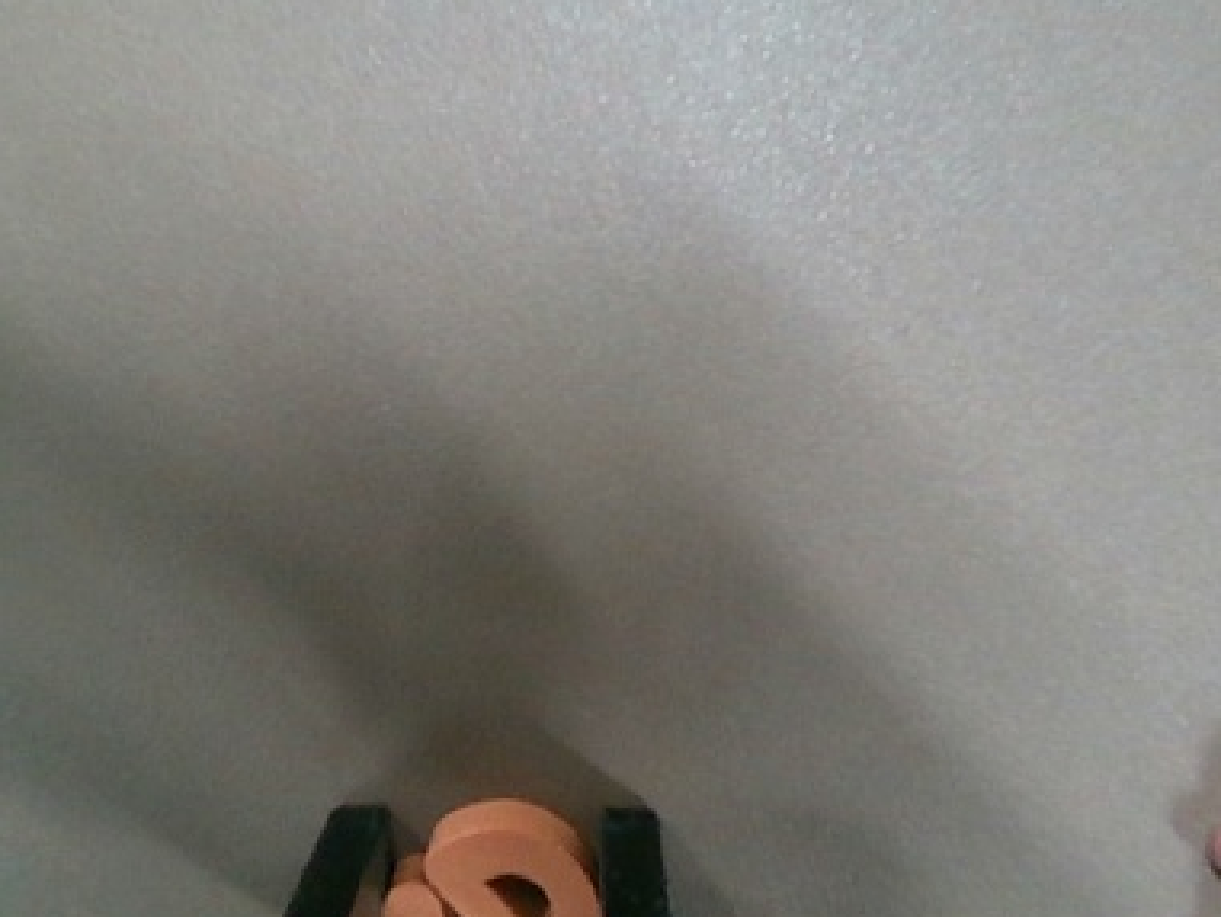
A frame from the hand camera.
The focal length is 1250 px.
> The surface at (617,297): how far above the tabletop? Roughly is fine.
0 centimeters
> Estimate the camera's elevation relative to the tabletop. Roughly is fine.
14 centimeters
